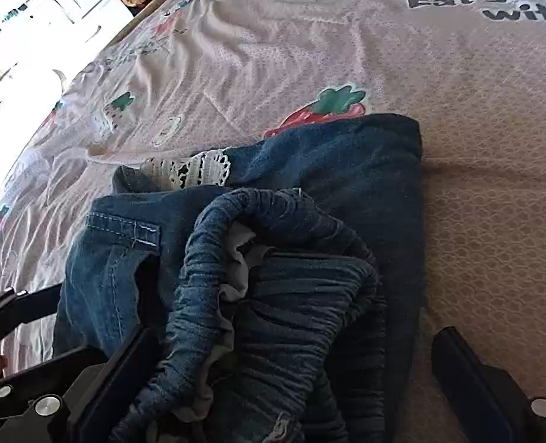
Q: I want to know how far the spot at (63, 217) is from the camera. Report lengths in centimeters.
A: Roughly 31 cm.
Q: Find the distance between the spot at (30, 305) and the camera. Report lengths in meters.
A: Depth: 0.20 m.
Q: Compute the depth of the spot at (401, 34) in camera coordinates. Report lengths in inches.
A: Its depth is about 8 in.
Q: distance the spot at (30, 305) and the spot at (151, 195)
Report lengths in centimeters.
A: roughly 14 cm
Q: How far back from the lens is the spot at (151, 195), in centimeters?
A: Looks like 14 cm.
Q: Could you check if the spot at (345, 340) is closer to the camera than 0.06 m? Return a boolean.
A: False
